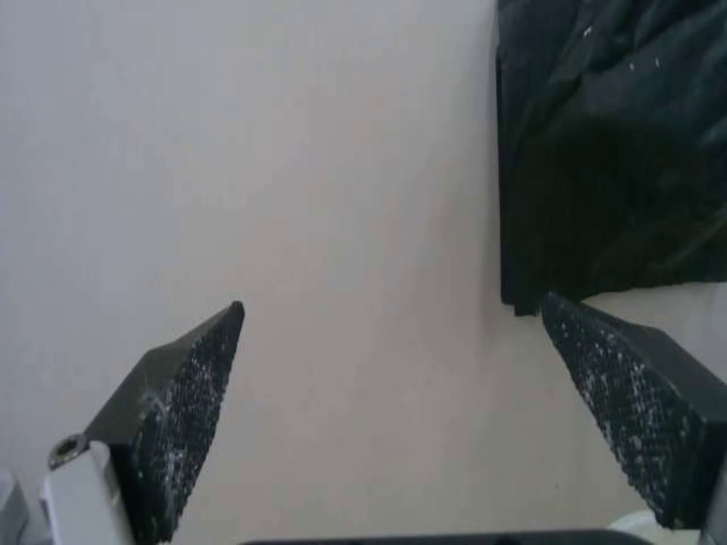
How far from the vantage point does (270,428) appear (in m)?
0.59

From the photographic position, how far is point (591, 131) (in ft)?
1.33

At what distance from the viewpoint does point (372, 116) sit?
461 mm

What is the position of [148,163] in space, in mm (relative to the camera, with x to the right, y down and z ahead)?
(-289, -112, 486)

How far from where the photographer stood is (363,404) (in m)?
0.58

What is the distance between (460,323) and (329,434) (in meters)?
0.25

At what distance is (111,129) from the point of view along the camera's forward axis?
0.47m

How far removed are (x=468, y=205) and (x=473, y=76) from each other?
0.12m

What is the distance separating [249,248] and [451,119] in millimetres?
299

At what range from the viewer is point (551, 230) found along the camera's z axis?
0.44 meters

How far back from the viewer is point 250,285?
1.737ft

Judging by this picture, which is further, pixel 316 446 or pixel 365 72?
pixel 316 446

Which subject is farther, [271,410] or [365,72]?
[271,410]

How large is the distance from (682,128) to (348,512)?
61.6 cm

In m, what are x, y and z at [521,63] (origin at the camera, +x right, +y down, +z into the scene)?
(0.169, -0.173, 0.398)

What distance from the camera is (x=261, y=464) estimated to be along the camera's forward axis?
611 millimetres

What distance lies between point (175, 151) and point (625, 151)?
54.6cm

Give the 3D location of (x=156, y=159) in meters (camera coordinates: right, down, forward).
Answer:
(-0.277, -0.116, 0.484)

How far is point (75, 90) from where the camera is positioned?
0.46m

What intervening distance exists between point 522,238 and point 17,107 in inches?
25.74
